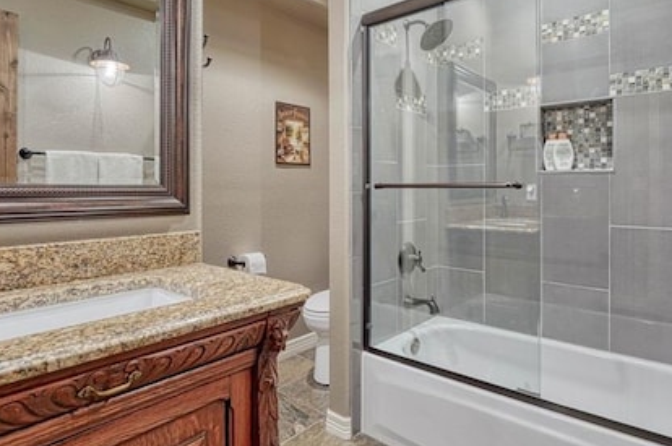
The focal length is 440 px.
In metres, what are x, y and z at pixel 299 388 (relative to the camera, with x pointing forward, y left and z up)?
(2.72, 0.21, -0.99)

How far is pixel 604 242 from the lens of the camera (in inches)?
85.3

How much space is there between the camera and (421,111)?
2.45 m

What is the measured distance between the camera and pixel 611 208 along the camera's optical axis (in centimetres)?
214

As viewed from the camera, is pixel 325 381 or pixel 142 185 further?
pixel 325 381

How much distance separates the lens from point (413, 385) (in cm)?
199

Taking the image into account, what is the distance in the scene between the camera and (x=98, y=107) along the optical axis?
132 cm

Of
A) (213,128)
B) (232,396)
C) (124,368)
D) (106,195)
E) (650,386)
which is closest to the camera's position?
(124,368)

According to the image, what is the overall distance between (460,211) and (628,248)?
82 cm

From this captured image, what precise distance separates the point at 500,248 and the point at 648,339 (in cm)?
77

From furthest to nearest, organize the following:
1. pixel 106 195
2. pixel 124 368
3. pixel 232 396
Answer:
pixel 106 195, pixel 232 396, pixel 124 368

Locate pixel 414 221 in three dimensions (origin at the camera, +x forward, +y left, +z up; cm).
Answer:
(245, -44, 2)

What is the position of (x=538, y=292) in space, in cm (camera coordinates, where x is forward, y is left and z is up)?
(229, -106, -36)

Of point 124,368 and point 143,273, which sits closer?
point 124,368

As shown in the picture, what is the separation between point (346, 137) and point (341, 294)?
2.53 ft

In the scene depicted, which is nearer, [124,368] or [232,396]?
[124,368]

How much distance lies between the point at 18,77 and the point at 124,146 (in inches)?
12.3

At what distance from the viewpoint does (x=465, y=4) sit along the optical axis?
6.61ft

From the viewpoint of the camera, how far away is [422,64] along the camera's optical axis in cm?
236

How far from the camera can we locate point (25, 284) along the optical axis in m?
1.16

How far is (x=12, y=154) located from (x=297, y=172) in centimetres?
216

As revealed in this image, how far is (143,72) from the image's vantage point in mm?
1385

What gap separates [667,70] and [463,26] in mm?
957
